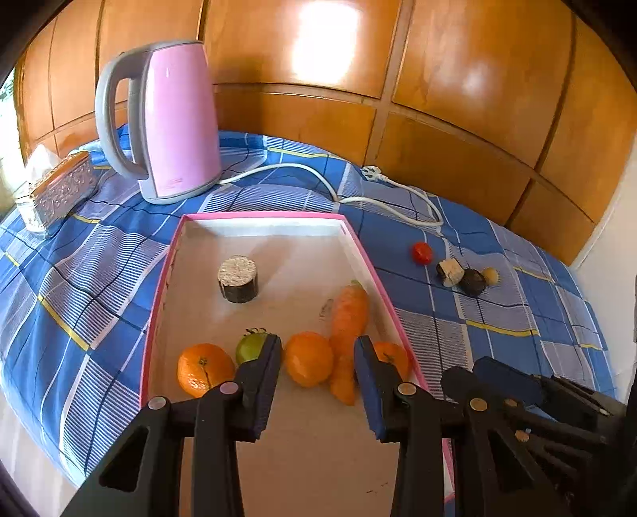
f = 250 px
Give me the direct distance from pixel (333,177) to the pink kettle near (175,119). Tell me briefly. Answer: About 10.8 in.
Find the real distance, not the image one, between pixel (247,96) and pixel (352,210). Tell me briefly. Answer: roughly 12.9 in
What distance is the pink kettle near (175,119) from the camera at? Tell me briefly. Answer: Approximately 8.8 in.
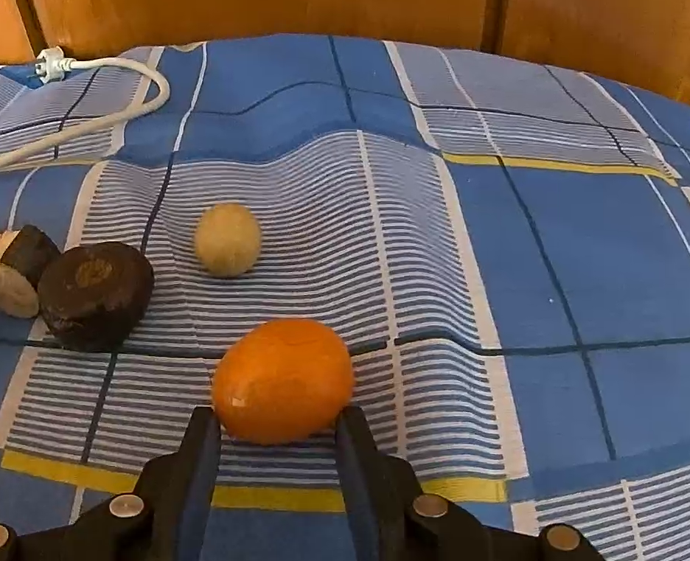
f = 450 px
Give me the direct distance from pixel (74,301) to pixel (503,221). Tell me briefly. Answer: About 6.7 in.
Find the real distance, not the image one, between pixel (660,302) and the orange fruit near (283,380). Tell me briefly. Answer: roughly 6.4 in
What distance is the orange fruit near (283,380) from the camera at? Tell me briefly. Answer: Approximately 4.2 in.
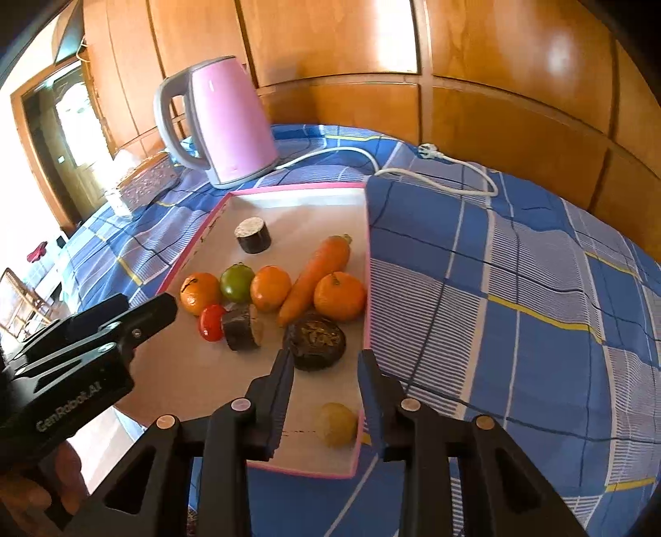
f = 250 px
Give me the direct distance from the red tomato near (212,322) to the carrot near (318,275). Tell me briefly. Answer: About 3.7 in.
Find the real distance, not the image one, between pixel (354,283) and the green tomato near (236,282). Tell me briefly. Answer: roughly 3.8 in
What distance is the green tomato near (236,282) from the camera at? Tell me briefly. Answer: Approximately 8.0 in.
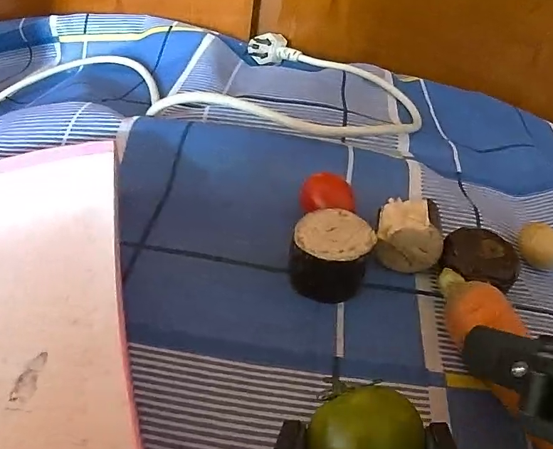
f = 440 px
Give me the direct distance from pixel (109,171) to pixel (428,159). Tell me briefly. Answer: About 7.7 in.
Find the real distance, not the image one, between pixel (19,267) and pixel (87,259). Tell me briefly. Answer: roughly 1.4 in
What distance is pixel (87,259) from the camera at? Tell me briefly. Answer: Approximately 7.2 in.
